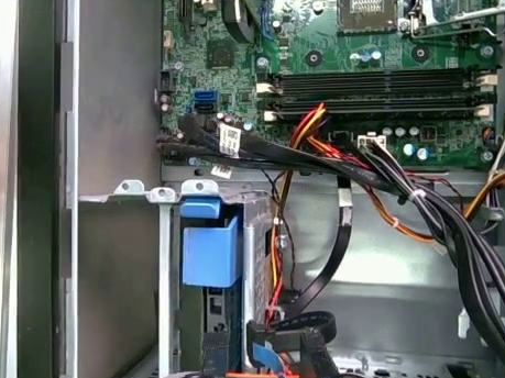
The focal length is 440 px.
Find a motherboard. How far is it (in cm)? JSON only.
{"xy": [296, 10], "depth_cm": 32.6}
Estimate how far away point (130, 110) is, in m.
0.298
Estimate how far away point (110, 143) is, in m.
0.272
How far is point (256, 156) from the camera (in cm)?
26.3
